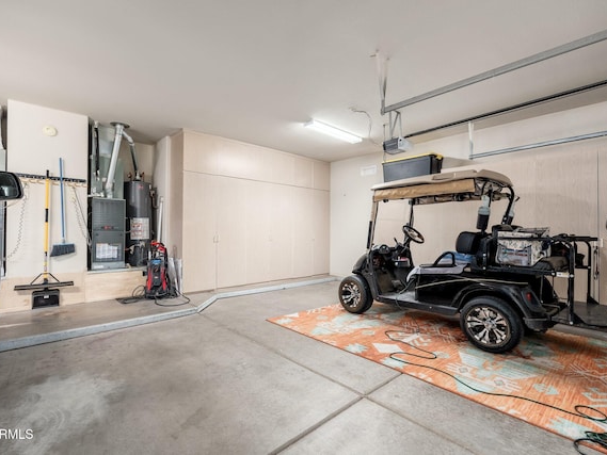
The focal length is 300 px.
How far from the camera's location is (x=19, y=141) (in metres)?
4.36

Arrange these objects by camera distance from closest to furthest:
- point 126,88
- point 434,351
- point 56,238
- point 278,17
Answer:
1. point 278,17
2. point 434,351
3. point 126,88
4. point 56,238

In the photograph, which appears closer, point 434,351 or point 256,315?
point 434,351

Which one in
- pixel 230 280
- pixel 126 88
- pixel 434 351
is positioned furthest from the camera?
pixel 230 280

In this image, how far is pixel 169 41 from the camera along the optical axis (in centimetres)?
285

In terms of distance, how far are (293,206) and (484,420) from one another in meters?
5.66

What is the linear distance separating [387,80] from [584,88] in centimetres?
241

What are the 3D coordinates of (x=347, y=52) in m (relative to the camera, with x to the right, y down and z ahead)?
(0.44, -1.78, 3.04)

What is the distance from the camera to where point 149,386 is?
7.87ft

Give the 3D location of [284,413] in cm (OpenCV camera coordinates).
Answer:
(-13, 129, 206)

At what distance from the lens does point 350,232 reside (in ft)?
24.5

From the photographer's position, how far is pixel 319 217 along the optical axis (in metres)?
7.80

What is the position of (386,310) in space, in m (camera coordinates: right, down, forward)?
(1.29, 1.29, 4.66)

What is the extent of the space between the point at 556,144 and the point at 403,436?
477cm

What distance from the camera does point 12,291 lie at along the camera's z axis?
4241 millimetres

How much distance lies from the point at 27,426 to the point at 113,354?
1117 mm

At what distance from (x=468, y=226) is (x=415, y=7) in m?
3.80

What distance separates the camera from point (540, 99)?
13.3 feet

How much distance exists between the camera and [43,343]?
3.20 metres

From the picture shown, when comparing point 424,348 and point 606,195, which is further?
point 606,195

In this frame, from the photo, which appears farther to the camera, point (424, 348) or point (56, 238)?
point (56, 238)

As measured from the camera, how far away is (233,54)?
3086mm

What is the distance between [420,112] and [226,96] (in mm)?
2861
